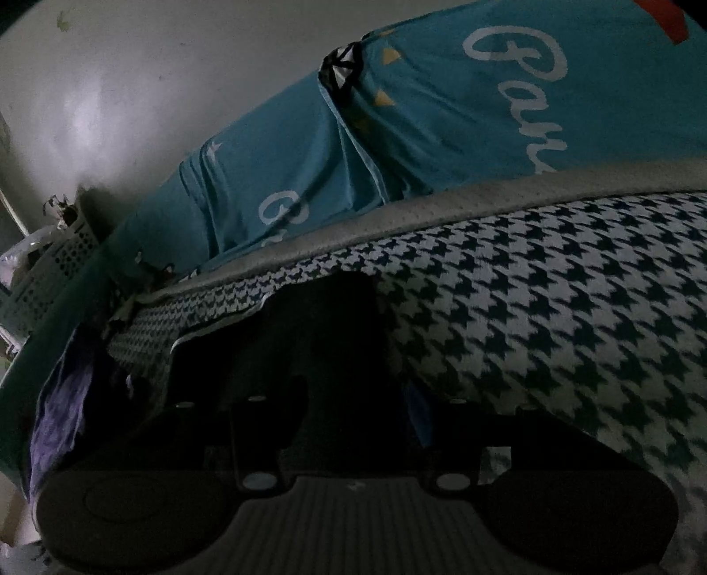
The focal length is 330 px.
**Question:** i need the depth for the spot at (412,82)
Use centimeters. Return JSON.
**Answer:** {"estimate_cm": 23.2}

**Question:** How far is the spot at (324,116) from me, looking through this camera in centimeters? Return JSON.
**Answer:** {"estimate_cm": 28.2}

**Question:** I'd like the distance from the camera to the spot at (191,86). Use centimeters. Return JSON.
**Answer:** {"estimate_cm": 38.0}

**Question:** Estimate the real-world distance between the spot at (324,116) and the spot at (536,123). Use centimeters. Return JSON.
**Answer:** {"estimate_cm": 19.6}

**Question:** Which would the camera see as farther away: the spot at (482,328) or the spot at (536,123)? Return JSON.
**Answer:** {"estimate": "spot at (536,123)"}

